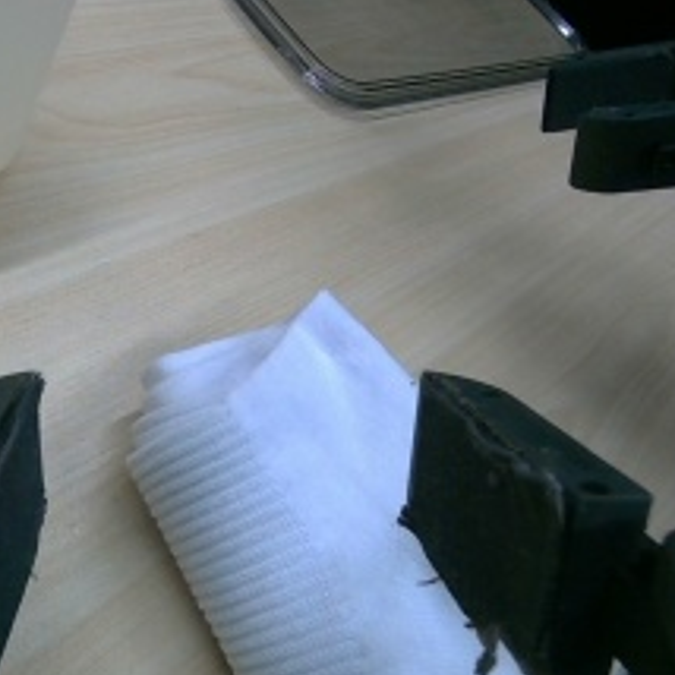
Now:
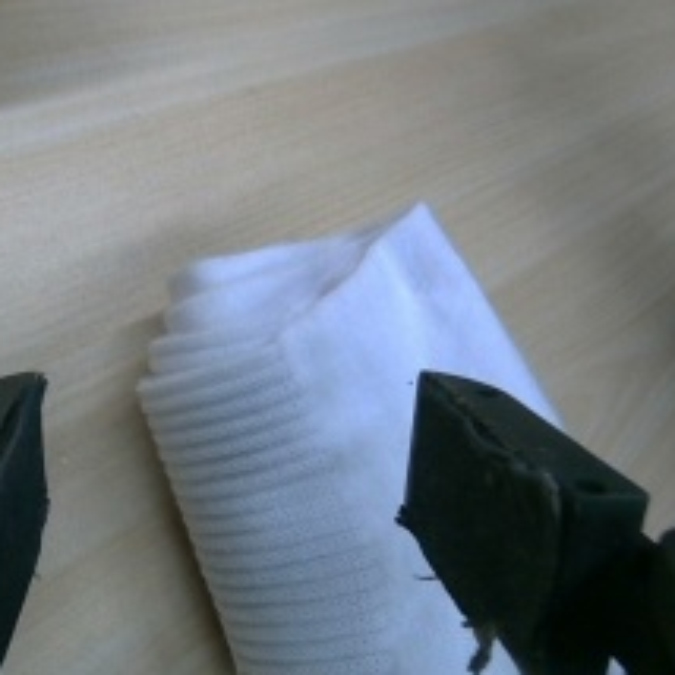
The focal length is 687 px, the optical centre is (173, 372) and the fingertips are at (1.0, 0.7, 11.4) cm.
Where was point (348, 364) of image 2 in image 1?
[284, 413]
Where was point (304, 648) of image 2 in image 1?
[286, 644]
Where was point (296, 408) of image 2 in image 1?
[248, 451]
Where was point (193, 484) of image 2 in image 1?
[178, 525]
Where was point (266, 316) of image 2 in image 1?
[217, 389]
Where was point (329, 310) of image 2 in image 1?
[262, 374]
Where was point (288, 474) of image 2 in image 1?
[250, 503]
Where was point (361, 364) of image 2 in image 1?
[294, 413]
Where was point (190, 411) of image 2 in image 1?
[167, 466]
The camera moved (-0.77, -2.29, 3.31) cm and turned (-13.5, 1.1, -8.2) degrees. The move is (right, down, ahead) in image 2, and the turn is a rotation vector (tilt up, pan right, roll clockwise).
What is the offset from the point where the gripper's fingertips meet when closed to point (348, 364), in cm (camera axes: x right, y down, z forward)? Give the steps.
In image 1: (284, 413)
Lens distortion: small
Corrected for the turn = (284, 413) rotated by (13.5, -1.1, 8.2) degrees = (276, 265)
Disparity in y = 265 - 364 = -99 px
Pixels from centre = 265 - 372 = -107 px
Depth = (focal length × move down - pixels from centre × move ahead) / disparity = (687 × (-2.29) - (-107) × 3.31) / (-99) = (-1573.23 - (-354.17)) / (-99) = -1219.06 / (-99) = 12.3 cm
Right of the camera = (x - centre x) × depth / focal length = (348 - 173) × 12.3 / 687 = 3.1 cm
Down from the camera = (y - centre y) × depth / focal length = (364 - 372) × 12.3 / 687 = -0.1 cm
From the fingertips = (right, down, depth) - fingertips = (3.1, -0.1, 12.3) - (1.0, 0.7, 11.4) = (2.1, -0.8, 0.9) cm
Between the fingers? maybe
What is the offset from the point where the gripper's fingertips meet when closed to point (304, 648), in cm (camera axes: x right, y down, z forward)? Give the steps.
In image 1: (286, 644)
Lens distortion: small
Corrected for the turn = (286, 644) rotated by (13.5, -1.1, 8.2) degrees = (240, 481)
Disparity in y = 481 - 648 = -167 px
Pixels from centre = 481 - 372 = 109 px
Depth = (focal length × move down - pixels from centre × move ahead) / disparity = (687 × (-2.29) - 109 × 3.31) / (-167) = (-1573.23 - 360.79) / (-167) = -1934.02 / (-167) = 11.6 cm
Right of the camera = (x - centre x) × depth / focal length = (304 - 173) × 11.6 / 687 = 2.2 cm
Down from the camera = (y - centre y) × depth / focal length = (648 - 372) × 11.6 / 687 = 4.7 cm
From the fingertips = (right, down, depth) - fingertips = (2.2, 4.7, 11.6) - (1.0, 0.7, 11.4) = (1.2, 4.0, 0.2) cm
Between the fingers? no
